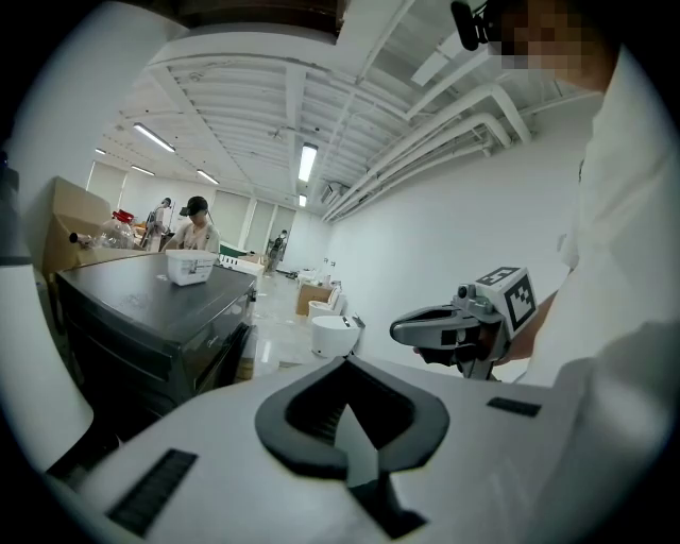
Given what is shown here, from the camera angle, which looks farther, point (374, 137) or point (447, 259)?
point (374, 137)

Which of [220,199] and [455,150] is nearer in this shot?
[455,150]

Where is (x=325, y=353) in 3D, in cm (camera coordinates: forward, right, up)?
(198.3, -22.1, -104.2)

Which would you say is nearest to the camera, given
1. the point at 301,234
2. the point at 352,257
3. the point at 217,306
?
the point at 217,306

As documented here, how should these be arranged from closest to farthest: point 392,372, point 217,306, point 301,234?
point 392,372 → point 217,306 → point 301,234

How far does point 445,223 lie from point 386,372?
153.7 centimetres

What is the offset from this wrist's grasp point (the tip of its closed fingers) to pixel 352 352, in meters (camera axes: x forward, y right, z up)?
(2.021, 0.130, -1.047)

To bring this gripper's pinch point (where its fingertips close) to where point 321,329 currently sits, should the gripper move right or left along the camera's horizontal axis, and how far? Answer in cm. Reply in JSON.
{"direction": "left", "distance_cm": 27.4}

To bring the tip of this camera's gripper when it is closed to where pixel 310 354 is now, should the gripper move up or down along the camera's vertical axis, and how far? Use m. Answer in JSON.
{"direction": "down", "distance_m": 0.993}

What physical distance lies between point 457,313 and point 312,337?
212.1cm

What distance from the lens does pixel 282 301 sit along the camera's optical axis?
3.400 m

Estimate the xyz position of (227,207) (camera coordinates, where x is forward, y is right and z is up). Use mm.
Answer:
(4257, -3648, 2135)

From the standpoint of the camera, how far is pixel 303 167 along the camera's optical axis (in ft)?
7.229

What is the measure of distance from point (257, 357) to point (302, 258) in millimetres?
3864

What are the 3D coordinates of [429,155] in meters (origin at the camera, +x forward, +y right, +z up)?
(1.307, 0.900, 1.228)

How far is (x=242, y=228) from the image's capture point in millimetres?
4446

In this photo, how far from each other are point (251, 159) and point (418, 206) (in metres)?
3.506

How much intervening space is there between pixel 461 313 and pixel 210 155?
492.0 cm

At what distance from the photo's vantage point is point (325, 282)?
330.3 centimetres

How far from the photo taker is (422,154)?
3.999 ft

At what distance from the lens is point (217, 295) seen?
39.2cm

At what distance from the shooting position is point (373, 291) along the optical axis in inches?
83.51

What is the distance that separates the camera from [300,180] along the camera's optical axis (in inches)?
131.42

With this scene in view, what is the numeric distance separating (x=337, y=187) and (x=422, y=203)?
2208 mm

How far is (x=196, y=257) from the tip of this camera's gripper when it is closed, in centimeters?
52.9

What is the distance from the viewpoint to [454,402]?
4.2 centimetres

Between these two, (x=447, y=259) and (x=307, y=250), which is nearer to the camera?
(x=447, y=259)
